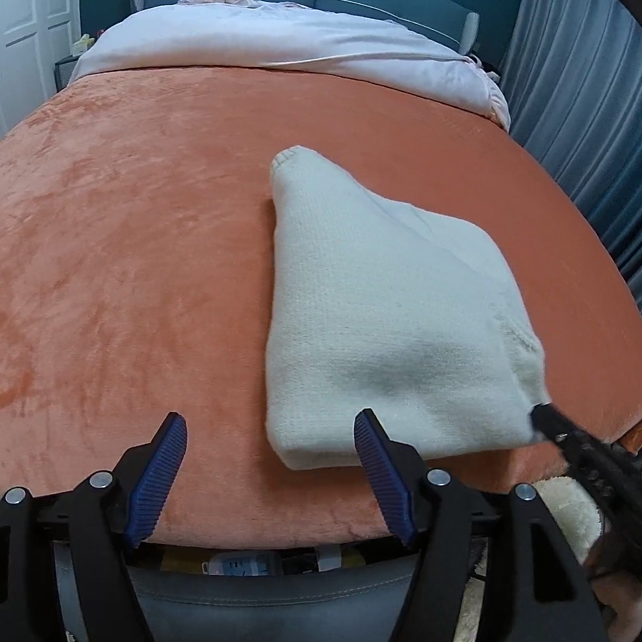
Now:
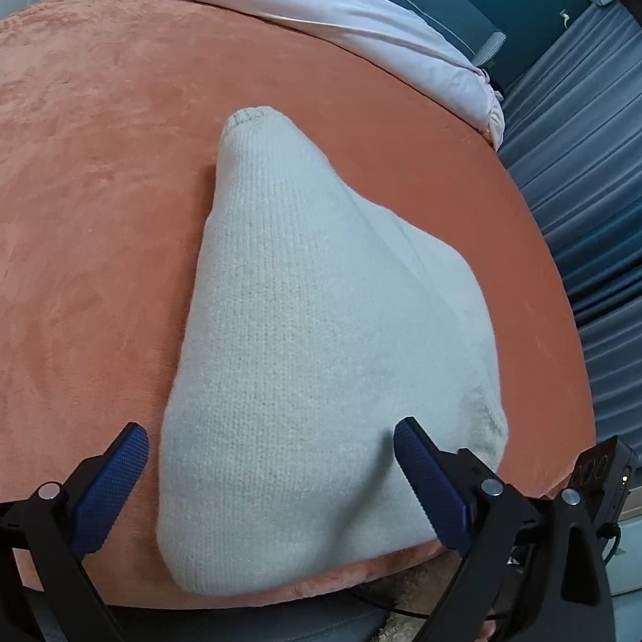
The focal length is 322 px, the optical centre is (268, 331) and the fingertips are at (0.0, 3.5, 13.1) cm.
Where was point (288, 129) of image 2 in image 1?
[317, 159]
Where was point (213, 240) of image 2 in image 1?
[281, 248]
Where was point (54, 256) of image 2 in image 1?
[169, 275]
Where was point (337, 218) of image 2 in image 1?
[368, 219]
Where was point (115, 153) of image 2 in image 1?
[193, 201]
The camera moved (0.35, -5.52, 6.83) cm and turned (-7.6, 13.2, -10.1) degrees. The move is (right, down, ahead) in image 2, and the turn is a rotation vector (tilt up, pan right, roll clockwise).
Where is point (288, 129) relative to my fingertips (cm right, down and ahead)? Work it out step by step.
Match in image 1: (317, 159)
Lens distortion: too large to triangulate
Estimated depth ≈ 19.3 cm
Right of the camera ≈ 1.4 cm
Down from the camera ≈ -14.2 cm
From the fingertips = (right, down, depth) − fingertips = (1.4, -14.2, 19.3) − (0.0, 3.5, 13.1) = (1.4, -17.7, 6.2) cm
Would the fingertips close on that exact spot? no
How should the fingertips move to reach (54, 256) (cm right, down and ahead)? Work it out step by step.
Match in image 1: (169, 275)
Lens distortion: too large to triangulate
Estimated depth ≈ 16.4 cm
Right of the camera ≈ -13.3 cm
Down from the camera ≈ -4.7 cm
From the fingertips = (right, down, depth) − fingertips = (-13.3, -4.7, 16.4) − (0.0, 3.5, 13.1) = (-13.3, -8.2, 3.3) cm
Would the fingertips close on that exact spot? no
